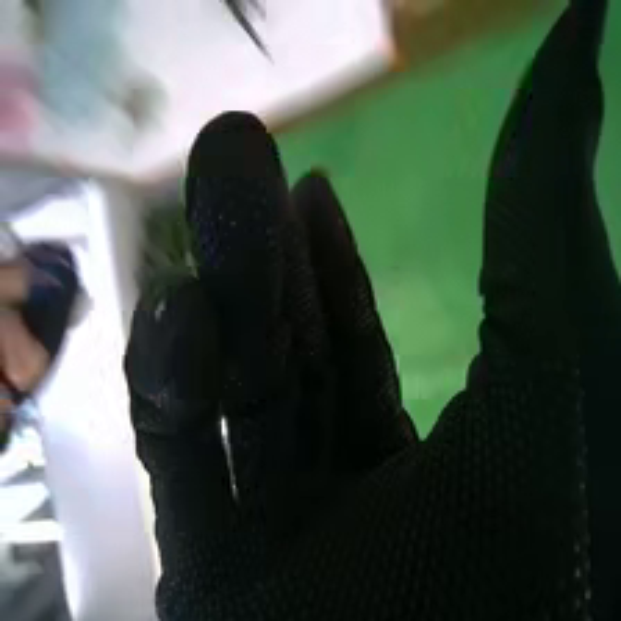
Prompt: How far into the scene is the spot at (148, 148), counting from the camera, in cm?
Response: It's about 31.9 centimetres away.

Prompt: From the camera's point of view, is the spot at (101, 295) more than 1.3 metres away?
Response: yes

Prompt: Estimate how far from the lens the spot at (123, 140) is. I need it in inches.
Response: 11.3 inches from the camera.

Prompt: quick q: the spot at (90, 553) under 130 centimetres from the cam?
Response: no

